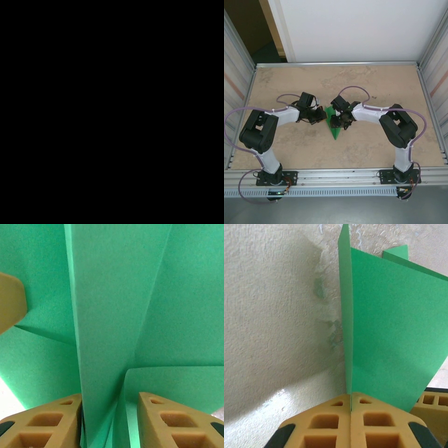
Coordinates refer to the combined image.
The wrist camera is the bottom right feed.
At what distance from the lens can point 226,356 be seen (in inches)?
3.13

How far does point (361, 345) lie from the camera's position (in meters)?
0.102

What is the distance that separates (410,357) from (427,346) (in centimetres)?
1.1

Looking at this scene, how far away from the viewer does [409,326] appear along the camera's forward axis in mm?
94

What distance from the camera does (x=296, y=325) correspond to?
0.313 feet

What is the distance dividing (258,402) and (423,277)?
0.332 ft

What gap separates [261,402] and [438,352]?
0.099 meters

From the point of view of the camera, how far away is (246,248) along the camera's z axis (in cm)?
7.4

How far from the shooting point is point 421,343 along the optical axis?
0.097m

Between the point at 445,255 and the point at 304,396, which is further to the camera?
the point at 445,255

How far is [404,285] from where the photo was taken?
8.5cm

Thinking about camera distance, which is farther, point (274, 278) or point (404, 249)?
point (404, 249)

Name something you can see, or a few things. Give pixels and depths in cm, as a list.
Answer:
- paper plane (402, 341): 9.8 cm

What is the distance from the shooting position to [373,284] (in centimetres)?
8.8

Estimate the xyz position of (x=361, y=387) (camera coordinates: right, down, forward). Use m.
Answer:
(0.016, 0.033, 0.116)

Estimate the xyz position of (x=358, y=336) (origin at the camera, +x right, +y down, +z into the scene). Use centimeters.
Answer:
(1.3, 0.0, 10.0)

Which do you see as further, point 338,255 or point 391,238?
point 391,238

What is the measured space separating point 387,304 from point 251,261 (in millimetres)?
64
